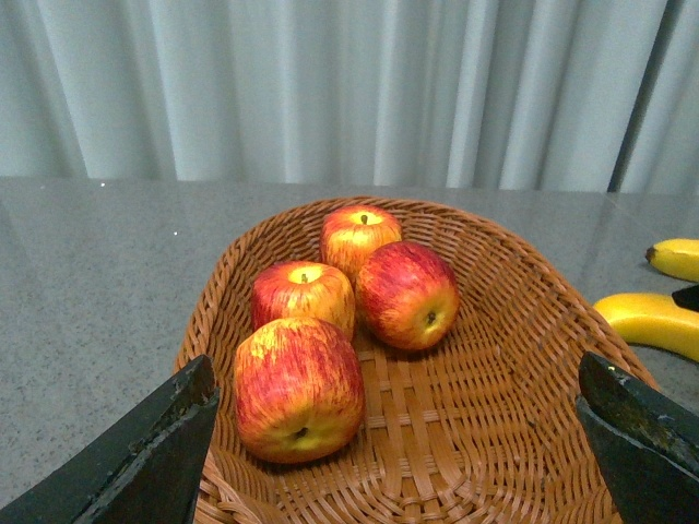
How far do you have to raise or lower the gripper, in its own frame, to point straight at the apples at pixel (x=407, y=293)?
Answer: 8.3 cm down
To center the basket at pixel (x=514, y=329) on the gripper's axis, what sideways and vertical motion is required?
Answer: 10.9 cm to the right, 12.2 cm down
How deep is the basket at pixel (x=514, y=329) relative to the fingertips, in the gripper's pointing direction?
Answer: 16.8 cm
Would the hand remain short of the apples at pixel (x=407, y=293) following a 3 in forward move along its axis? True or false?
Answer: true
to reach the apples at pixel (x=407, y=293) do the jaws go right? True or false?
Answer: true
